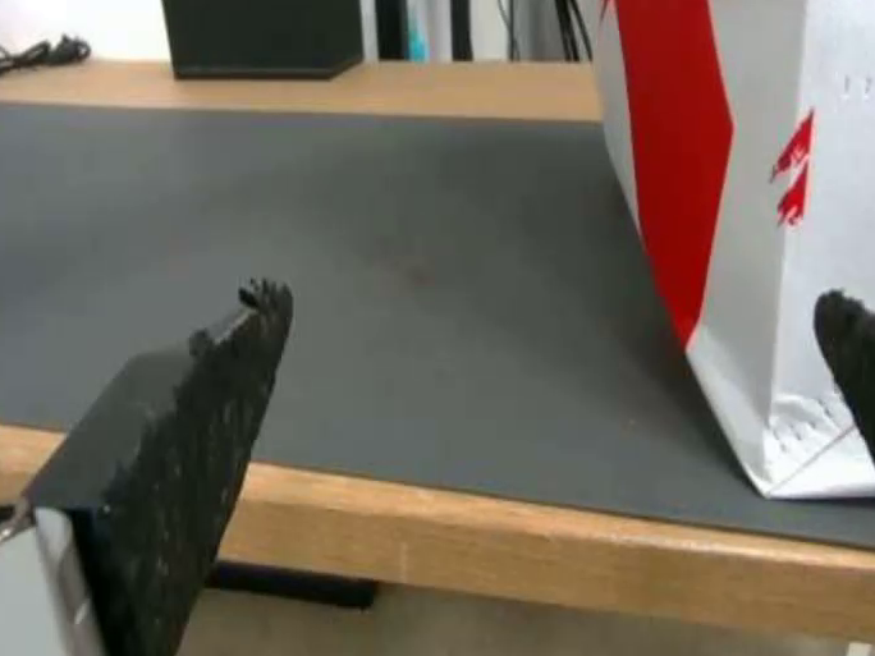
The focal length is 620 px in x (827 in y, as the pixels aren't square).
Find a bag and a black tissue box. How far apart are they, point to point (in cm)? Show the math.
Bag: pixel (852, 40), depth ~ 15.9 cm
Black tissue box: pixel (242, 21), depth ~ 71.4 cm
Gap in the image plane ~ 43.6 cm
Depth gap = 71.4 - 15.9 = 55.5 cm
Straight-line distance = sqrt(gap in the image plane**2 + depth gap**2) = sqrt(43.6**2 + 55.5**2) = 70.6 cm
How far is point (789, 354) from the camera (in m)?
0.186
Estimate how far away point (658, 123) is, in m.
0.208
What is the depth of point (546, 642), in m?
1.062
